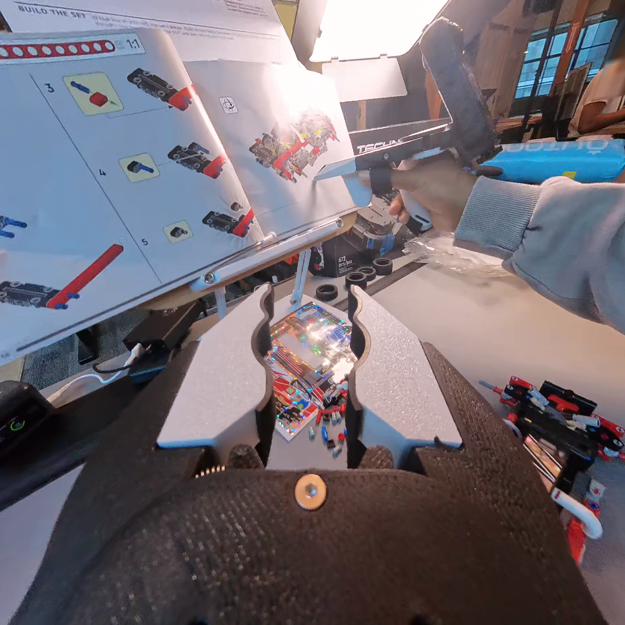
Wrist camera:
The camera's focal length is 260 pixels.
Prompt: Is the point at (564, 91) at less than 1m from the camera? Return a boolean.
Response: false

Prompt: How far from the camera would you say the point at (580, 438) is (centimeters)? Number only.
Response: 20.6

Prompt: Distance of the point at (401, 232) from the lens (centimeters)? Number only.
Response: 59.1

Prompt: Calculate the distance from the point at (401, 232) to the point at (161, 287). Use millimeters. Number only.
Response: 514

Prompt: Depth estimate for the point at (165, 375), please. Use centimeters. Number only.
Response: 8.0

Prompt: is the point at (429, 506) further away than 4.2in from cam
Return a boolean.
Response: false

